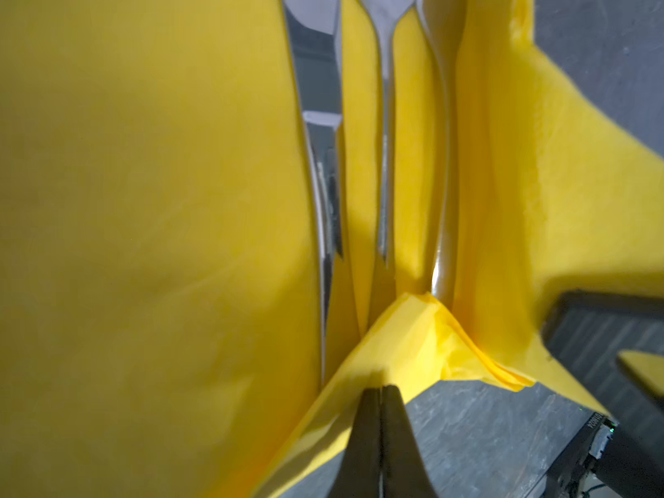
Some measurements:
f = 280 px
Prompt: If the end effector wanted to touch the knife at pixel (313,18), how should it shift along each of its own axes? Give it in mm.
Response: left by 14 millimeters, up by 104 millimeters and forward by 24 millimeters

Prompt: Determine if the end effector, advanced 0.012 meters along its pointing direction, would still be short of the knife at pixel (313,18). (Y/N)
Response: Y

